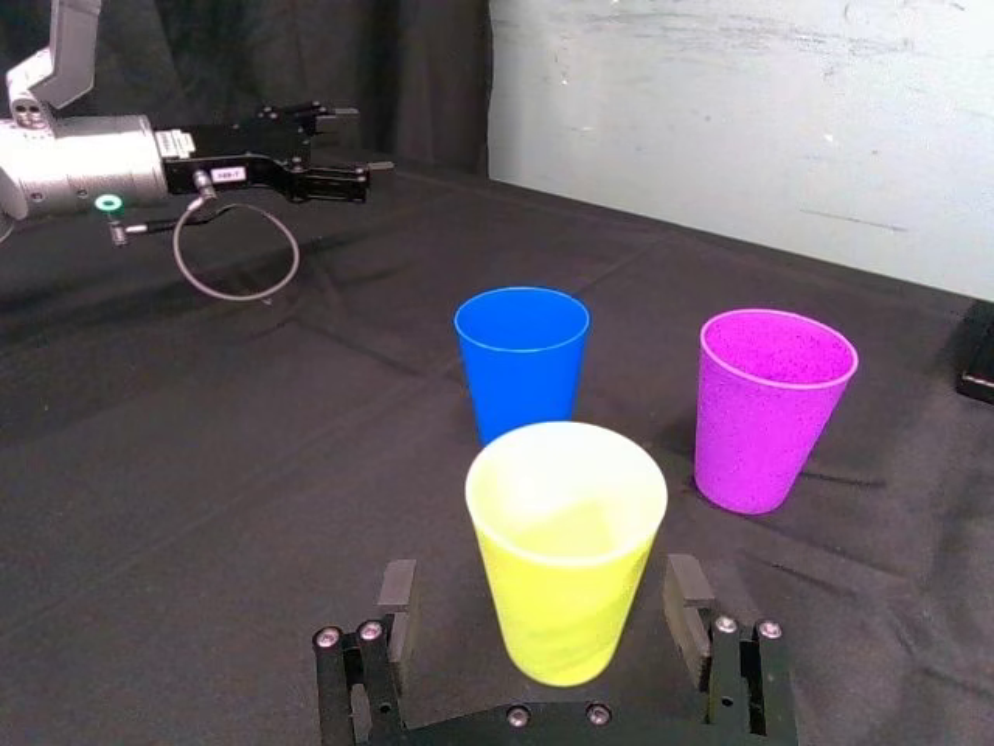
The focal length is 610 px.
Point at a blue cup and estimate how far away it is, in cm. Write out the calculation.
Location: (519, 356)
Edges: (465, 371), (585, 346)
Apparent size = √((585 - 465)² + (371 - 346)²) = 123 px
Physical size ≈ 5.7 cm
Distance from the camera = focal length × physical size / apparent size = 610 × 5.7 / 123 = 28.3 cm
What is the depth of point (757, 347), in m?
0.295
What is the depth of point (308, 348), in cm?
43.0
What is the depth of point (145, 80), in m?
0.739
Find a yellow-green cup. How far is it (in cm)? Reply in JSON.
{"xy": [564, 544], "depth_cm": 23.7}
